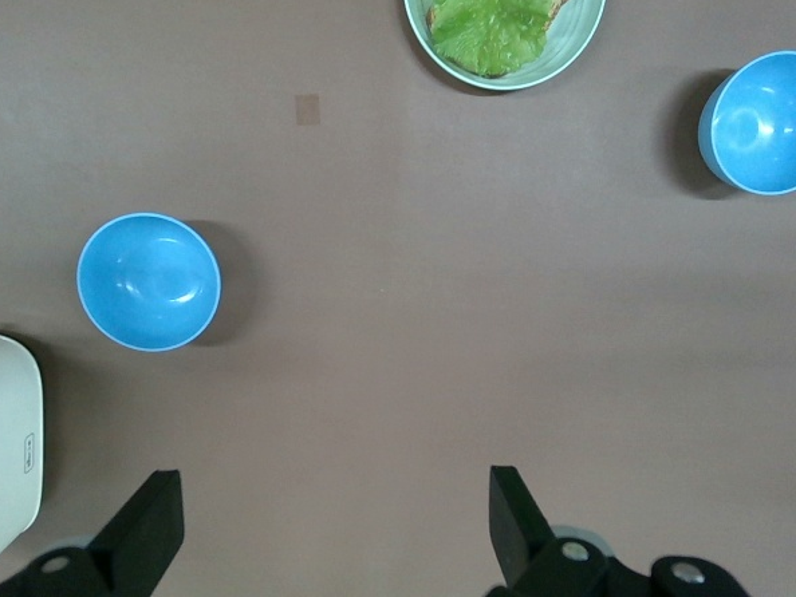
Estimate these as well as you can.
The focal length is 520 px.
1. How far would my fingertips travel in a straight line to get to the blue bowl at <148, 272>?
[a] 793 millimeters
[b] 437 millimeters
[b]
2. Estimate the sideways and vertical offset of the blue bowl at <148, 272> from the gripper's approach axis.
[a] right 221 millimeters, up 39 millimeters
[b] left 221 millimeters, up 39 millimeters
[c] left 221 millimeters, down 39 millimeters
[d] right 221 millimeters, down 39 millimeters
[b]
